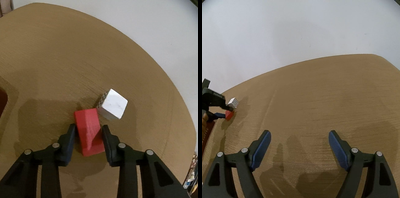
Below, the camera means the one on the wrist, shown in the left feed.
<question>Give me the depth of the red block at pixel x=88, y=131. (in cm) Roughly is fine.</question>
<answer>11</answer>
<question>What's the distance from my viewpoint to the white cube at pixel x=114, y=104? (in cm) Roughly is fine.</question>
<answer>12</answer>
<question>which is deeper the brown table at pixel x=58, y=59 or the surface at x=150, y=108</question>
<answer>surface at x=150, y=108</answer>
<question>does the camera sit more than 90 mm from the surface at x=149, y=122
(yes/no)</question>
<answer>yes</answer>
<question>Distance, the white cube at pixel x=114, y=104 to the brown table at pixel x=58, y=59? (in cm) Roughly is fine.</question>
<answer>11</answer>
